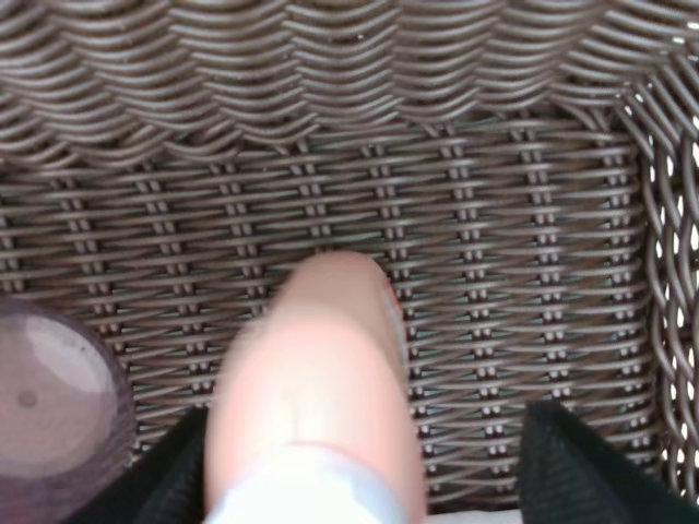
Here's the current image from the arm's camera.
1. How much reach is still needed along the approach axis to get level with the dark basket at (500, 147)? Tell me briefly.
That'd be 0.080 m.
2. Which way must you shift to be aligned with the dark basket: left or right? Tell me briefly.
My answer: right.
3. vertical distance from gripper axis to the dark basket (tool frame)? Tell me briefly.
Should be 0.034 m up.
